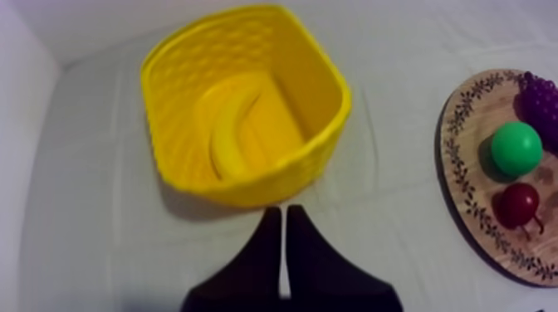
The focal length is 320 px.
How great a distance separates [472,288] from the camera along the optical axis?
0.282 m

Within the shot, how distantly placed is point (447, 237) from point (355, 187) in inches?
4.84

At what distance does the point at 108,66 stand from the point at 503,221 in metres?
0.683

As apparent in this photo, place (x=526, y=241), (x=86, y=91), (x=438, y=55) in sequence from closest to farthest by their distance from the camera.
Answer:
(x=526, y=241), (x=438, y=55), (x=86, y=91)

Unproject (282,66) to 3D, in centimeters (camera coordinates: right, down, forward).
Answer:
(0.5, -12.4, 42.3)

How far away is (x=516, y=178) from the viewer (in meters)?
0.331

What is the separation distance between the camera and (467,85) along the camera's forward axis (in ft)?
1.310

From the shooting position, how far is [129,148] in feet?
1.429

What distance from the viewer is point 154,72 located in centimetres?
35.5

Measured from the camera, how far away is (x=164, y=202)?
0.384 meters

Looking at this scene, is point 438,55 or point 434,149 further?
point 438,55

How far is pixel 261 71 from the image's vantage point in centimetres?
45.1

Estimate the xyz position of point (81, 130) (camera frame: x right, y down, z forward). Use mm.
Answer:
(-334, -47, 470)

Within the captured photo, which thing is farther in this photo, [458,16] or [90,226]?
[458,16]

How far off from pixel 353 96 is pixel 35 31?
0.616 metres

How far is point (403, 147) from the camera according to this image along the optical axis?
0.381 meters

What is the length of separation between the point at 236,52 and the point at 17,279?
0.491 metres

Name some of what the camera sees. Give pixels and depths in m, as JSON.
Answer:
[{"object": "banana", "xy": [233, 133], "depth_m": 0.404}, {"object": "yellow basket", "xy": [331, 84], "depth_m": 0.303}]
